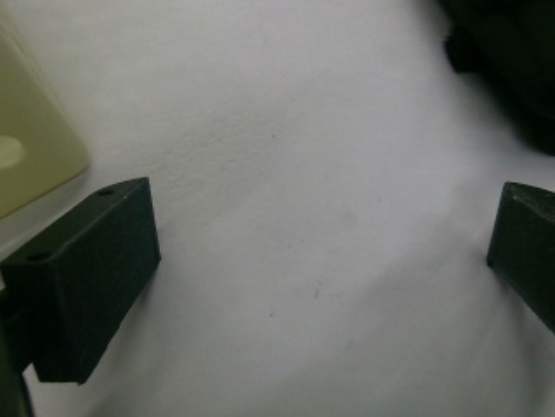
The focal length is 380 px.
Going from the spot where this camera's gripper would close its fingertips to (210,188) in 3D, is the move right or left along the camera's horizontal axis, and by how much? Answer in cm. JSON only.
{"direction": "left", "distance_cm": 3.6}

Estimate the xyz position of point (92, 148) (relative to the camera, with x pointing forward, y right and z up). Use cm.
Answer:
(11.7, -5.6, 1.8)

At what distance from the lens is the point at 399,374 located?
85 millimetres

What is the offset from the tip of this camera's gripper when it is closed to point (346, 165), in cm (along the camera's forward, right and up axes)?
(0.0, 0.4, 1.5)

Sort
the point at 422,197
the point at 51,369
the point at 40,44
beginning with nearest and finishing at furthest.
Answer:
the point at 51,369 < the point at 422,197 < the point at 40,44

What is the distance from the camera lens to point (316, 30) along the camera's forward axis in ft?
0.45

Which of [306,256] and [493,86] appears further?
[493,86]

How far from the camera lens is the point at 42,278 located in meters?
0.06

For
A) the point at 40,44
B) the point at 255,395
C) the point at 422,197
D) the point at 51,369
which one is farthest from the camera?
the point at 40,44

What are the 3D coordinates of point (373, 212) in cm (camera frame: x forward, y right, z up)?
(10.4, 2.7, -0.1)

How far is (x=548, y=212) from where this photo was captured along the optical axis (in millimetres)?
70

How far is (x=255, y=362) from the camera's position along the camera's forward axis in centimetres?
8.8

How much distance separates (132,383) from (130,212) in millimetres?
39

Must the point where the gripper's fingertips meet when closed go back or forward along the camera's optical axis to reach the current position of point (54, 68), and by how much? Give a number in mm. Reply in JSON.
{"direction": "forward", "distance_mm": 22}

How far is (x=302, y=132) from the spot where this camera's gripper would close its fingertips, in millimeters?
28

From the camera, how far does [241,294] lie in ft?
0.31

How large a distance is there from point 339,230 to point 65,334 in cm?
6.6

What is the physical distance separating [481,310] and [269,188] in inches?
2.52

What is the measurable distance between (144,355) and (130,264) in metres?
0.02

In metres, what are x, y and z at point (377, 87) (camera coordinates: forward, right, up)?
(0.124, 0.034, 0.040)

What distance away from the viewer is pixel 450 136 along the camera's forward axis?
0.12 metres

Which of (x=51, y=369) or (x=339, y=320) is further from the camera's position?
(x=339, y=320)

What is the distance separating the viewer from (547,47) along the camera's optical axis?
3.98 inches

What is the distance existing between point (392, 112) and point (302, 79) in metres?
0.03

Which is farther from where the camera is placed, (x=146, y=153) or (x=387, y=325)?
(x=146, y=153)

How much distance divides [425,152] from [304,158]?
0.122 feet

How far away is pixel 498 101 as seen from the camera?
12.1 centimetres
